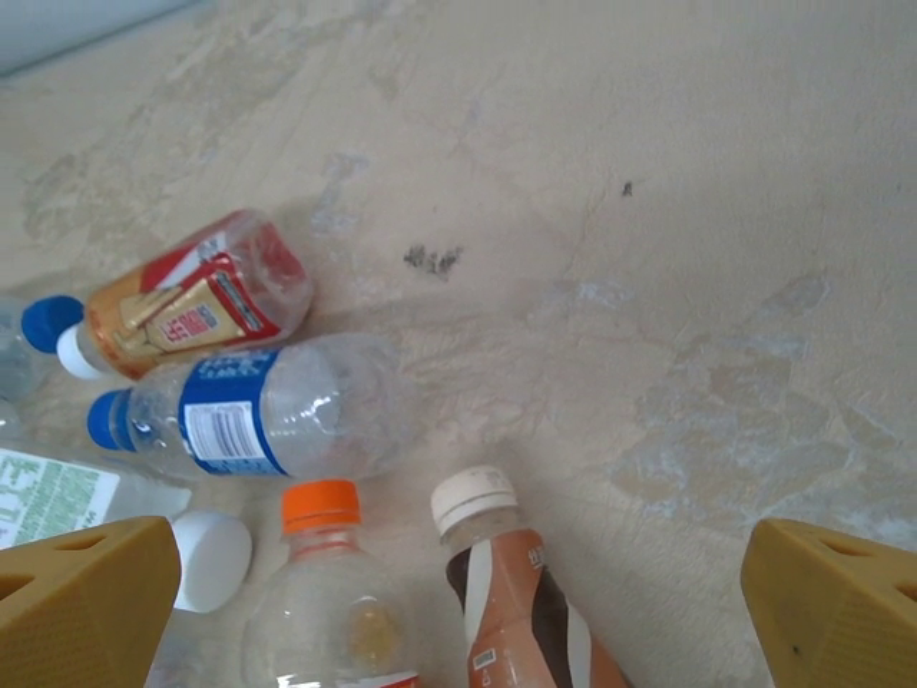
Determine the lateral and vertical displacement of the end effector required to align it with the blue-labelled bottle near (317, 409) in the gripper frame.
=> You'd move 54 mm left and 45 mm down.
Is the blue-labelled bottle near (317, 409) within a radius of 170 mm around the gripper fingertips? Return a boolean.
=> True
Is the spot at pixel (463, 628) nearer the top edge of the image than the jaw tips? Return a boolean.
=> False.
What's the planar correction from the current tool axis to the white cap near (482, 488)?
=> The gripper should go 8 mm right and 69 mm down.
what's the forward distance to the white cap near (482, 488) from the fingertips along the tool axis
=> Estimated 93 mm.
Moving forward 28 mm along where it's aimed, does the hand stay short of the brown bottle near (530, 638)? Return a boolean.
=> True
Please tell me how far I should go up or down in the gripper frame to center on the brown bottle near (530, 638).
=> Estimate: 86 mm down.
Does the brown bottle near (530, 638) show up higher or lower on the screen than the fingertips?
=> In the image, the brown bottle near (530, 638) appears lower than the fingertips.
